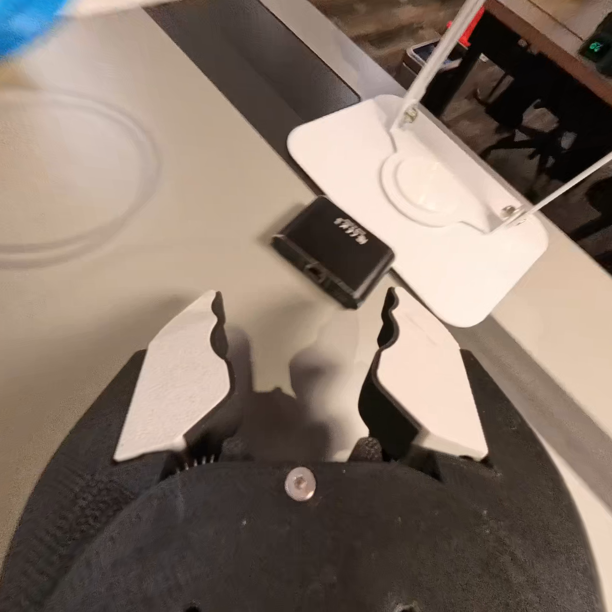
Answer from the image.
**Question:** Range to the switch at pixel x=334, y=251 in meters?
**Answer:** 0.172 m

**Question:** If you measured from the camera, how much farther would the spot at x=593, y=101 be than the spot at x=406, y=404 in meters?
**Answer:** 0.828 m

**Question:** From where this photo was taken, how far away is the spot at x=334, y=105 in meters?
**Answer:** 0.260 m

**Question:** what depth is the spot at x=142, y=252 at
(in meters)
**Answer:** 0.169 m

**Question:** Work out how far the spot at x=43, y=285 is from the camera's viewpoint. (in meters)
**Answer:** 0.151 m

